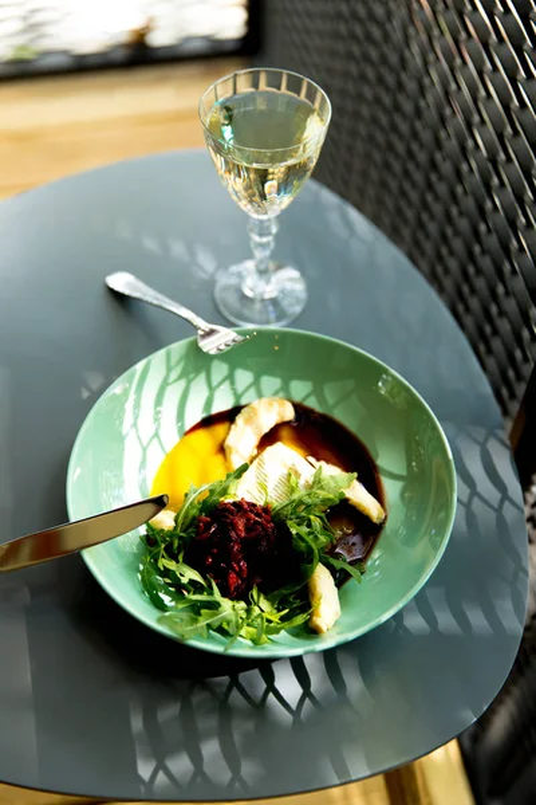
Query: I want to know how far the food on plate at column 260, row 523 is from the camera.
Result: 29.0 in or so.
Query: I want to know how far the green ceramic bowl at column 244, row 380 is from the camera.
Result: 33.9 in or so.
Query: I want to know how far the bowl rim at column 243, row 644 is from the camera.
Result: 28.3 in or so.
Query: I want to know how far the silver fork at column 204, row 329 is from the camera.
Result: 34.2 in or so.
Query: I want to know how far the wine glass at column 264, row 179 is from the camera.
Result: 33.3 in or so.
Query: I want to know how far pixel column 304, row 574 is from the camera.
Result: 29.0 in or so.
